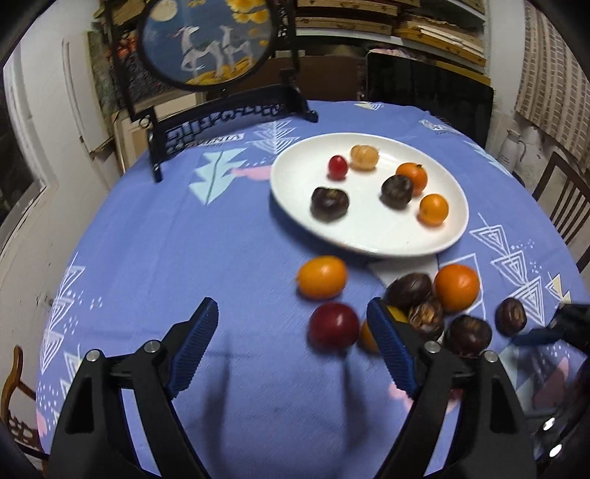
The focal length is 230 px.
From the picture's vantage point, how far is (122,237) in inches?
10.15

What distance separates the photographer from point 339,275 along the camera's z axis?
6.82 inches

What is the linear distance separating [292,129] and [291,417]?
499mm

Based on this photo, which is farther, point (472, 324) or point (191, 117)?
point (191, 117)

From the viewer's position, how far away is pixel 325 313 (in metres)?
0.148

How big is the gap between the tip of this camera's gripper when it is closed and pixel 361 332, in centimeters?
6.4

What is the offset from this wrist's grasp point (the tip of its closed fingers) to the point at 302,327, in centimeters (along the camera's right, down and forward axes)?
(0.8, 3.3, 4.2)

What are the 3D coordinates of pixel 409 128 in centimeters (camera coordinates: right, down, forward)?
(28.5, -27.6, 44.4)

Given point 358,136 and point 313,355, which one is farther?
point 358,136

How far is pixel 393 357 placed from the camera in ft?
0.253

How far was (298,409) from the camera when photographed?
5.05 inches

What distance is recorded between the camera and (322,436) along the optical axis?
0.113 metres

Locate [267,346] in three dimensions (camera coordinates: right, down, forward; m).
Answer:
(-0.019, 0.081, 0.162)

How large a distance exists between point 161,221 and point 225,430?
0.261 m

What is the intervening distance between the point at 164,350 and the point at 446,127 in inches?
28.04

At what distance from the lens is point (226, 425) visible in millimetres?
119

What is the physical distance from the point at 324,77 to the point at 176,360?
128.7 centimetres

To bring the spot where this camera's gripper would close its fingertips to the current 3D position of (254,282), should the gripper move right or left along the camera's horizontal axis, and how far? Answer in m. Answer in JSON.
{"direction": "left", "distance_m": 0.034}

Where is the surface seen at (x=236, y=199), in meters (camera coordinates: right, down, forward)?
(-0.072, -0.056, 0.288)

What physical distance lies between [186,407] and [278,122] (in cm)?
56.4

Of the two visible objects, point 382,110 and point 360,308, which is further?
point 382,110

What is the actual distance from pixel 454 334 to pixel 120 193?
0.531 m

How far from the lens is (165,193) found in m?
0.322

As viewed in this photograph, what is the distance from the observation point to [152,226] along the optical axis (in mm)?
268

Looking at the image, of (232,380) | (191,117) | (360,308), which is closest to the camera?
(232,380)

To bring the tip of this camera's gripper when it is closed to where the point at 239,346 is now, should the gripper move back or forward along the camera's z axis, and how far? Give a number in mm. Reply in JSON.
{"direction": "forward", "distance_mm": 32}

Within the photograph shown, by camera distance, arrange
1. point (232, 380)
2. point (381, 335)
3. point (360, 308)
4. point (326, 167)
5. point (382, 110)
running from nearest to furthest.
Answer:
point (381, 335), point (232, 380), point (360, 308), point (326, 167), point (382, 110)
